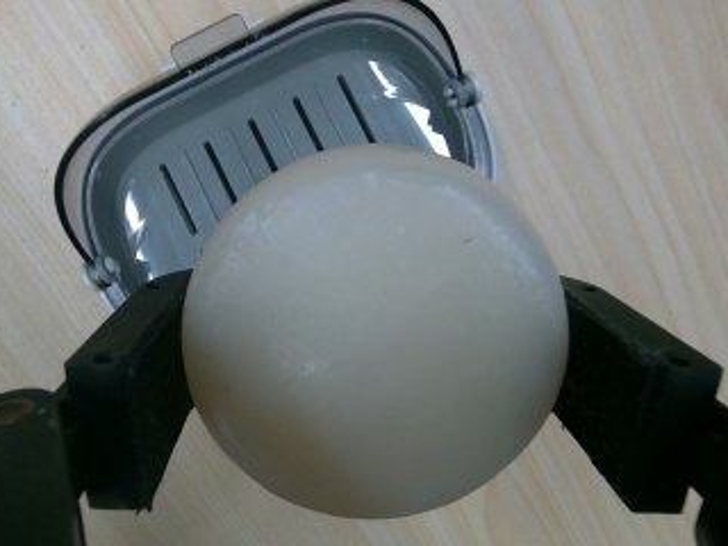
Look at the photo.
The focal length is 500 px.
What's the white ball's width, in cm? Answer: 6.3 cm
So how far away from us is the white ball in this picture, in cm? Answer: 7.5 cm
